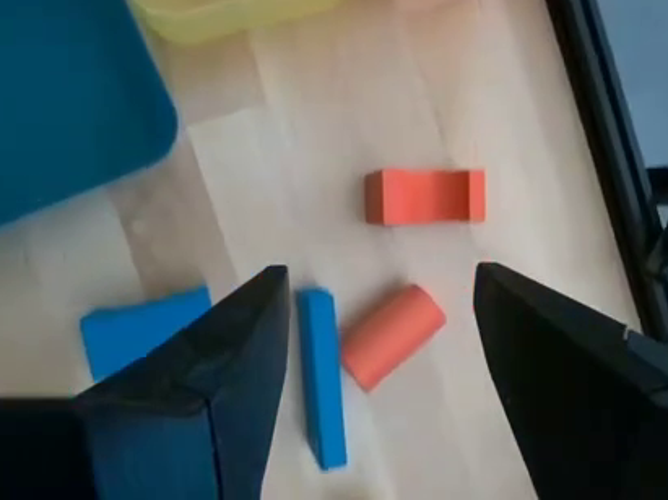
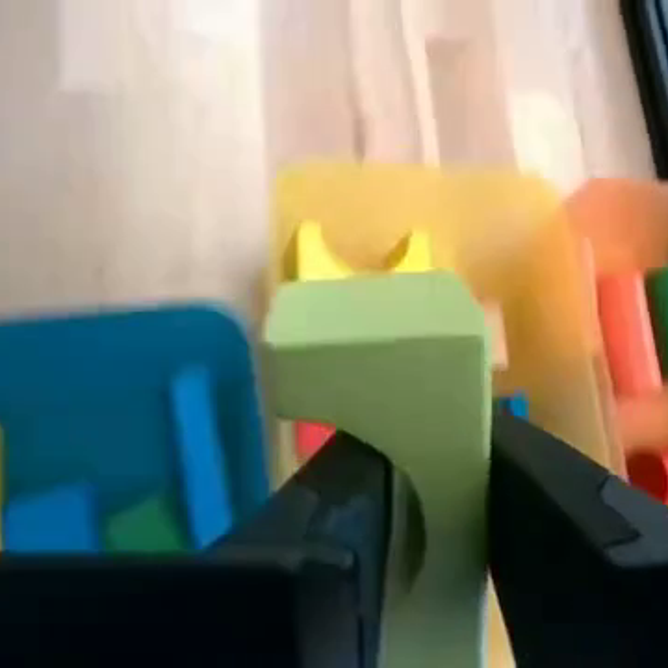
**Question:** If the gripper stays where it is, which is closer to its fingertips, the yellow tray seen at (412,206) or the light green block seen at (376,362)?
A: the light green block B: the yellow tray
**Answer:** A

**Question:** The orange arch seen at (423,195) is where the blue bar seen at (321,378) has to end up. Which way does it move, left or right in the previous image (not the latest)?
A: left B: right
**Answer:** B

